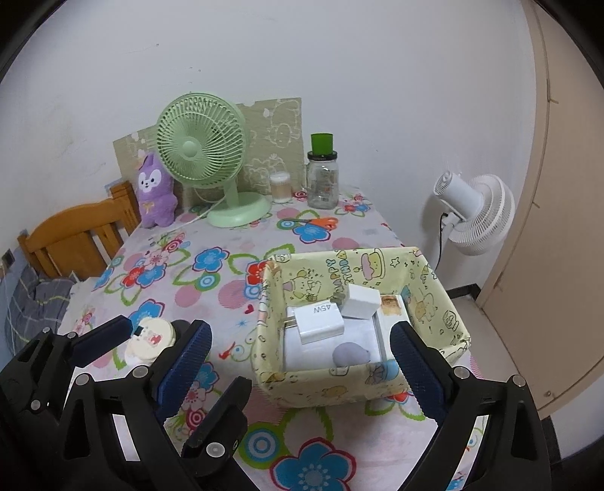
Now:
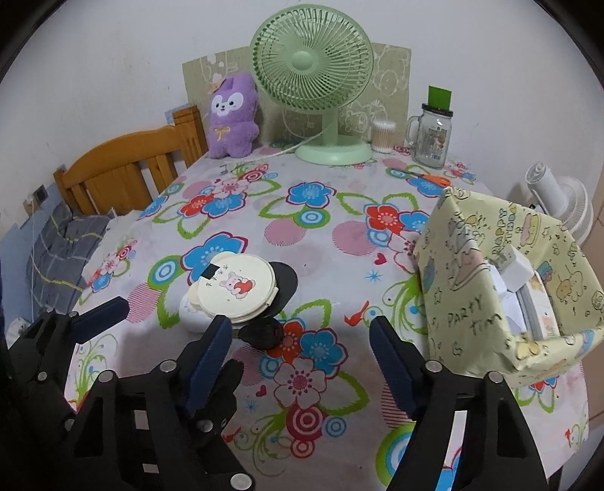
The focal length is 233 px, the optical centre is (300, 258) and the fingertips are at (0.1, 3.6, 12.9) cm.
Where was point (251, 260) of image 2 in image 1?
[160, 322]
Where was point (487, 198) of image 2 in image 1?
[311, 254]
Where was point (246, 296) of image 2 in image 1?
[157, 345]
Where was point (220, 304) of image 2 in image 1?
[144, 352]
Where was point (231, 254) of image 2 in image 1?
[150, 318]
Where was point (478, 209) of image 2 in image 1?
[304, 265]
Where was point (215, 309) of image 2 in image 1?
[142, 355]
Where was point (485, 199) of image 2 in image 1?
[308, 257]
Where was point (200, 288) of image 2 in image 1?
[133, 342]
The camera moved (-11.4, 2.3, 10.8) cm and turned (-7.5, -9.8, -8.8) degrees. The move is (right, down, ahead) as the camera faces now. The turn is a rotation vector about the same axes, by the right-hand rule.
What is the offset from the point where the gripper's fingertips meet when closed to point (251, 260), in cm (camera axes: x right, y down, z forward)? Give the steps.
In image 1: (160, 322)
Lens distortion: too large to triangulate
Depth ≈ 21.9 cm
Right of the camera = (x − centre x) × depth ÷ focal length = (251 − 300) × 21.9 ÷ 233 = -4.6 cm
Down from the camera = (y − centre y) × depth ÷ focal length = (260 − 258) × 21.9 ÷ 233 = 0.2 cm
Offset = (right, down, depth) − fingertips = (-4.6, 0.2, 21.9) − (0.1, 3.6, 12.9) = (-4.7, -3.4, 9.0) cm
Between the fingers? no
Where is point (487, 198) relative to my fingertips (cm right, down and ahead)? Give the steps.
In image 1: (311, 254)
Lens distortion: too large to triangulate
Depth ≈ 16.0 cm
Right of the camera ≈ 17.5 cm
Down from the camera ≈ -5.7 cm
Offset = (right, down, depth) − fingertips = (17.5, -5.7, 16.0) − (0.1, 3.6, 12.9) = (17.4, -9.3, 3.1) cm
Between the fingers? no
